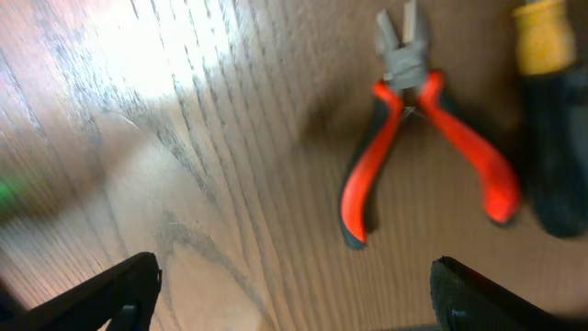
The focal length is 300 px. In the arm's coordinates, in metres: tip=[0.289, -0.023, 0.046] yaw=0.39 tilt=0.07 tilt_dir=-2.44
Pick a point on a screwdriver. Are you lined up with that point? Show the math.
Screwdriver: pixel (554, 174)
Going straight down, the gripper lands at: (303, 178)
Gap right in the image ~ 0.100 m
Gap up in the image ~ 0.019 m
Image right, in the arm's axes = (cos(yaw), sin(yaw)) = (cos(0.39), sin(0.39)) = (0.925, 0.380)
Image up, in the arm's axes = (-sin(yaw), cos(yaw)) = (-0.380, 0.925)
Move = gap right * image right + gap up * image up = 0.100 * (0.925, 0.380) + 0.019 * (-0.380, 0.925) = (0.085, 0.056) m
New position = tip + move = (0.289, -0.023) + (0.085, 0.056) = (0.374, 0.033) m
Length of the move = sqrt(0.085**2 + 0.056**2) = 0.102 m
Lined up (within 0.02 m)? 0.102 >= 0.02, so no
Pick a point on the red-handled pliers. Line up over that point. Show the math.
Red-handled pliers: pixel (409, 74)
Going straight down, the gripper lands at: (303, 178)
Gap right in the image ~ 0.039 m
Gap up in the image ~ 0.053 m
Image right, in the arm's axes = (cos(yaw), sin(yaw)) = (cos(0.39), sin(0.39)) = (0.925, 0.380)
Image up, in the arm's axes = (-sin(yaw), cos(yaw)) = (-0.380, 0.925)
Move = gap right * image right + gap up * image up = 0.039 * (0.925, 0.380) + 0.053 * (-0.380, 0.925) = (0.016, 0.064) m
New position = tip + move = (0.289, -0.023) + (0.016, 0.064) = (0.305, 0.041) m
Length of the move = sqrt(0.016**2 + 0.064**2) = 0.066 m
Lined up before moving (within 0.02 m)? 0.066 >= 0.02, so no
